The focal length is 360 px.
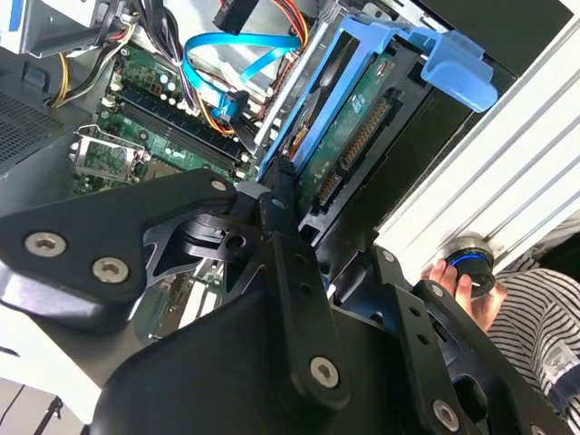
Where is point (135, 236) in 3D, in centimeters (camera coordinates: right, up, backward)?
(-3.2, -0.5, -7.6)

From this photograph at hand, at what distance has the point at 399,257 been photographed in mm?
489

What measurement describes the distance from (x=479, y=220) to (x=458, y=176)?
0.244ft

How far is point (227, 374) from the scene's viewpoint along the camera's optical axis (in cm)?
6.2

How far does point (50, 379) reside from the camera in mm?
65

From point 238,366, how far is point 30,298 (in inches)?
1.47

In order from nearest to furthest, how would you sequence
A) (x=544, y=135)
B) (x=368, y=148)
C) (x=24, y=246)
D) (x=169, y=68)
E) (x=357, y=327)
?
(x=24, y=246) < (x=357, y=327) < (x=368, y=148) < (x=169, y=68) < (x=544, y=135)

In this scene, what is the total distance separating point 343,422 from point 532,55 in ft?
0.689

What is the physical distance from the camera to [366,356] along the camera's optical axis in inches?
3.15

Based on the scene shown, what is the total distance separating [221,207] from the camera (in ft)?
0.345

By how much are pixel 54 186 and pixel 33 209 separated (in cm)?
37.9

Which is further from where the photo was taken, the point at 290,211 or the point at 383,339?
the point at 290,211

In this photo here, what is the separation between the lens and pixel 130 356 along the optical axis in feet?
0.195

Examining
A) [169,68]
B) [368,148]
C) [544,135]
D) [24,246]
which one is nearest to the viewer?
[24,246]

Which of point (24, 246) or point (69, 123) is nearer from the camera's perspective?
point (24, 246)

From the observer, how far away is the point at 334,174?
12.4cm

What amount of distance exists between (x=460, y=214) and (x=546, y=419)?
40.1 centimetres

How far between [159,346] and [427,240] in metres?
0.459

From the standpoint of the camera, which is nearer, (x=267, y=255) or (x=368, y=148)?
(x=267, y=255)

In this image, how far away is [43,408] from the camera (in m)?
1.267

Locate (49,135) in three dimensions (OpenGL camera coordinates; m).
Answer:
(-0.223, 0.075, -0.332)

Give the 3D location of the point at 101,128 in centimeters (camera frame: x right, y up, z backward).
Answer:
(-19.7, 9.2, -37.6)

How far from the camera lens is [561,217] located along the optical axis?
0.443 m
